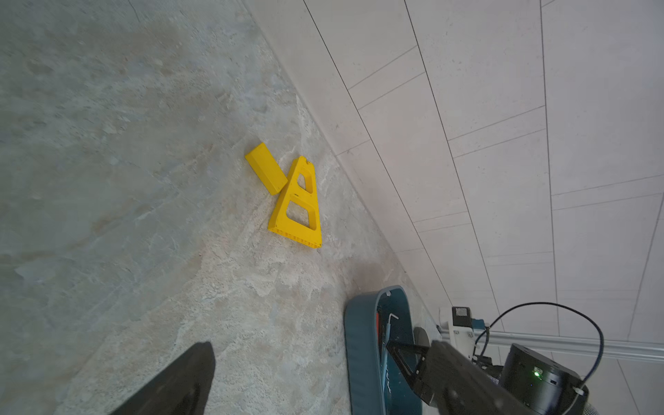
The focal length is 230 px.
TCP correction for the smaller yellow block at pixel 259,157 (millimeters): left by 80; up by 19
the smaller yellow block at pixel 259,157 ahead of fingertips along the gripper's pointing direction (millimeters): 231
